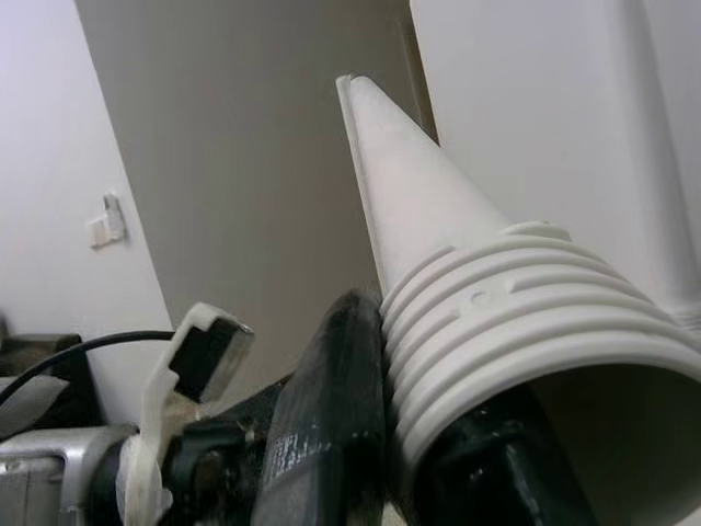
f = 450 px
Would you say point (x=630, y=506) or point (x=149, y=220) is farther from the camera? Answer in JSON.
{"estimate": "point (x=149, y=220)"}
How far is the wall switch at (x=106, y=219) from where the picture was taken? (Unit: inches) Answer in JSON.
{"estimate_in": 39.7}
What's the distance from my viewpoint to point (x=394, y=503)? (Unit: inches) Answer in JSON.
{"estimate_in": 2.5}
